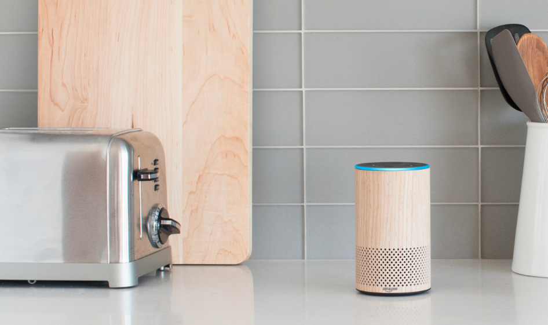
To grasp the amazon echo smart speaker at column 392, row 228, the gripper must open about 3.3 in.
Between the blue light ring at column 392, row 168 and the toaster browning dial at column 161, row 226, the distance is 11.7 in.
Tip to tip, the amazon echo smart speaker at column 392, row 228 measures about 5.9 in.
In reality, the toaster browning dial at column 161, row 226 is 2.1 in wide.
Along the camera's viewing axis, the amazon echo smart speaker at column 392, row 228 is 36.3 in out.
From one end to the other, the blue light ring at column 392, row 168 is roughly 3.2 in.
